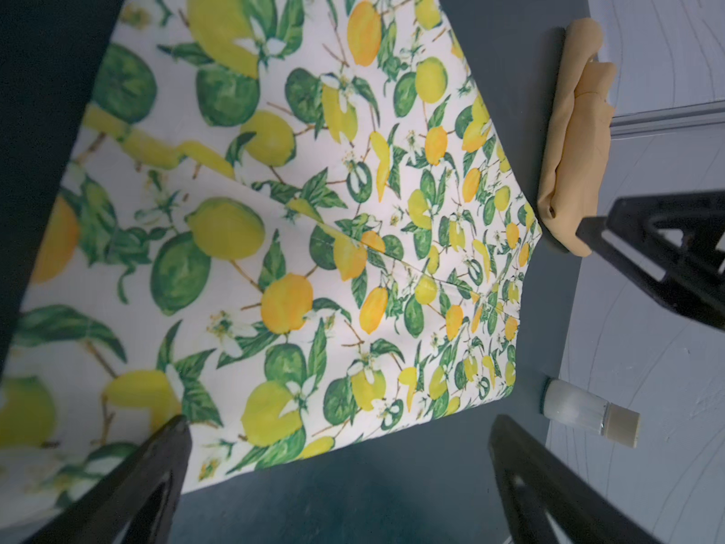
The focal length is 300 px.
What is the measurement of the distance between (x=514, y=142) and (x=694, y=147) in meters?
0.499

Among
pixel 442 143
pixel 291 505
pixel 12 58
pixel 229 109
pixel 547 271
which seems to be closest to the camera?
pixel 12 58

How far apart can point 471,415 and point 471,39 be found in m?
0.297

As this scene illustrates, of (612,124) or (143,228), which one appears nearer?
(143,228)

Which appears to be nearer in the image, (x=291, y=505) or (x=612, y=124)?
(x=291, y=505)

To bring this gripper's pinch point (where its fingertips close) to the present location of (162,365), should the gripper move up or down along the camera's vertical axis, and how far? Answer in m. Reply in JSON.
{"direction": "up", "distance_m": 0.022}

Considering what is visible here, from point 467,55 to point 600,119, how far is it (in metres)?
0.233

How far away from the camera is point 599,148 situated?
0.376 m

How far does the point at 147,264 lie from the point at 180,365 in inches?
1.25

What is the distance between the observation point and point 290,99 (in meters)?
0.118

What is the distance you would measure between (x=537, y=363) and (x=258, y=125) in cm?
47.6

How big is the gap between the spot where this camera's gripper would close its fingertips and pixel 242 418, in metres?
0.039

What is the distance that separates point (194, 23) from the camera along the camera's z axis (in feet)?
0.299

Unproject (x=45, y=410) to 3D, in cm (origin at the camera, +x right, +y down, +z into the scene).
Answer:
(-7.8, 3.2, 7.0)

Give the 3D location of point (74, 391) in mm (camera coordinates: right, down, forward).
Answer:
(-75, 29, 74)

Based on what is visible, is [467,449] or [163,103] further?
[467,449]

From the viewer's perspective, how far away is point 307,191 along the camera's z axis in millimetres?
130

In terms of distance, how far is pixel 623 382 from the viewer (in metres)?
0.553

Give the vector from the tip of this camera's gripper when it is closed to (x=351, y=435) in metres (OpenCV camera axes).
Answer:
(0.002, 0.028, 0.060)

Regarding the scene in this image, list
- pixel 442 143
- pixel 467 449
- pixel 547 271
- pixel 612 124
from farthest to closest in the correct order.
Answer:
pixel 612 124 → pixel 547 271 → pixel 467 449 → pixel 442 143

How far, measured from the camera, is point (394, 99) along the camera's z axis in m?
0.162

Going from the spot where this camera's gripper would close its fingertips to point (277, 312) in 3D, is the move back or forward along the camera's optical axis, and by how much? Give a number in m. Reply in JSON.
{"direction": "forward", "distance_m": 0.025}

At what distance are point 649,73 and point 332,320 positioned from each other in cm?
69.1

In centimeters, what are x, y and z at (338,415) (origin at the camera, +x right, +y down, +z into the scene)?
(-1.2, 6.3, 14.7)

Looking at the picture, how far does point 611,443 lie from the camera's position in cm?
55.0

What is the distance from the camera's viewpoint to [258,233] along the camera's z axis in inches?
4.41

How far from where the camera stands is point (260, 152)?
0.370 ft
